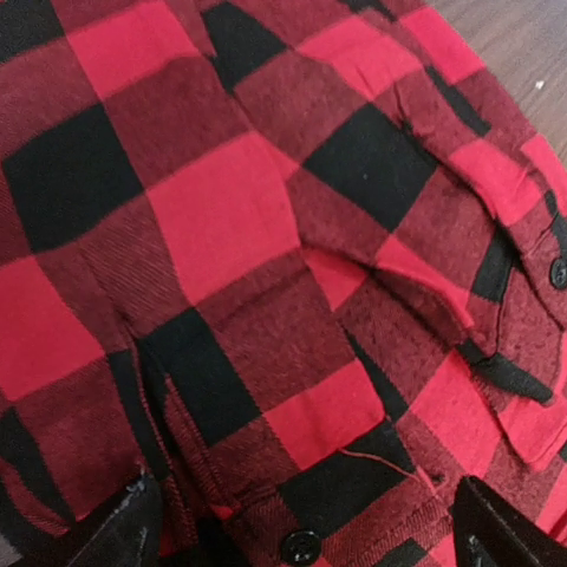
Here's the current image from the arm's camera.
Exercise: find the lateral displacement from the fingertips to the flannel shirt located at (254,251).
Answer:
Looks like 0.6 inches to the left.
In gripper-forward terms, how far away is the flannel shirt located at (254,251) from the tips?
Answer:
Close to 1.7 inches.
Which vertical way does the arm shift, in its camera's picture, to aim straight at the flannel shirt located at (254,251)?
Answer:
That's a move up.
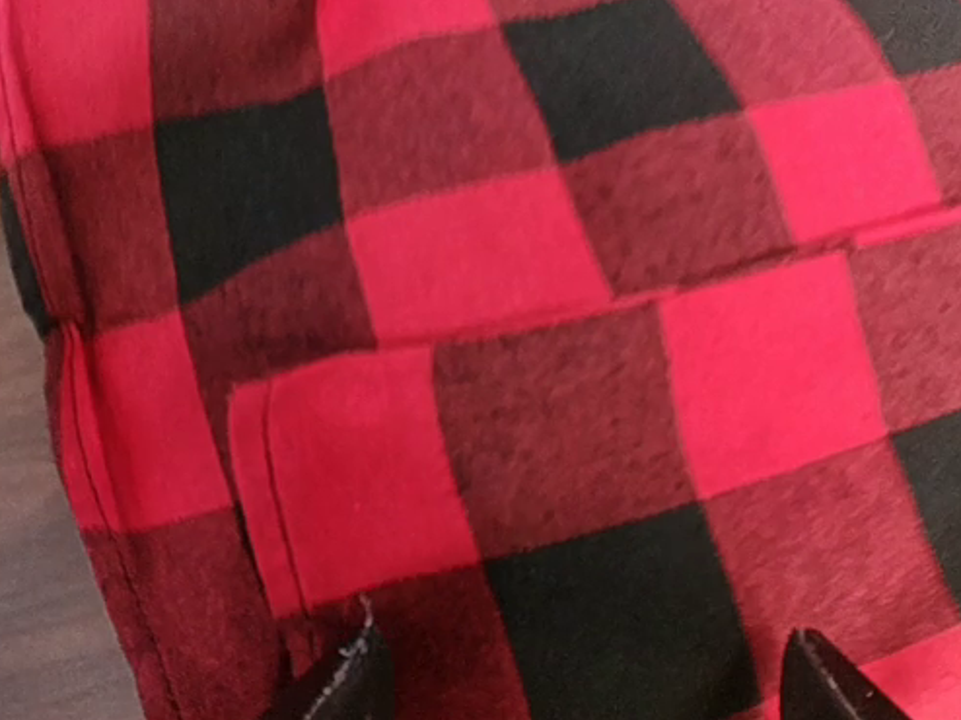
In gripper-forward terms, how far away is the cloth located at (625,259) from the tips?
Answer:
Close to 1.8 inches.
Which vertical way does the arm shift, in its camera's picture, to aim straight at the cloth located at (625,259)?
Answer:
That's a move up.
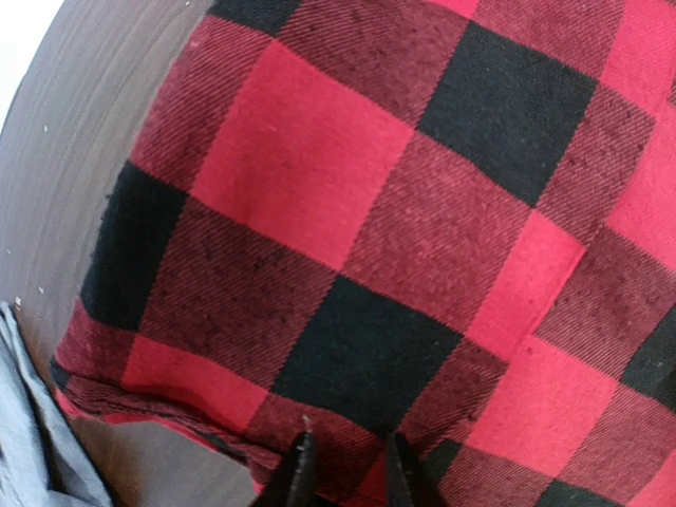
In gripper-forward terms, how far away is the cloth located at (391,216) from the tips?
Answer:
Close to 0.6 inches.
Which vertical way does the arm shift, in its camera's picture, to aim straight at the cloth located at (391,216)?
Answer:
That's a move up.
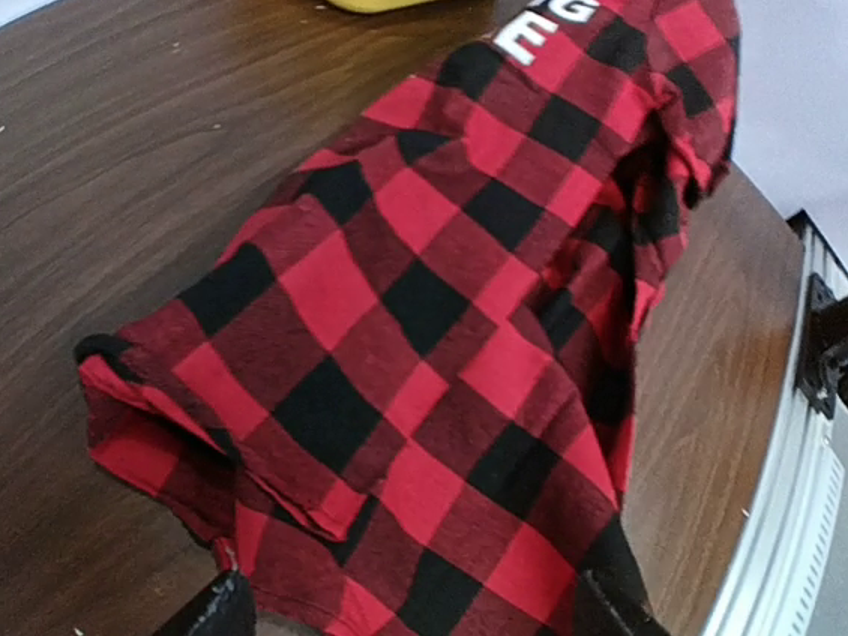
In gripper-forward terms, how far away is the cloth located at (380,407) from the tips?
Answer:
Close to 5.1 inches.
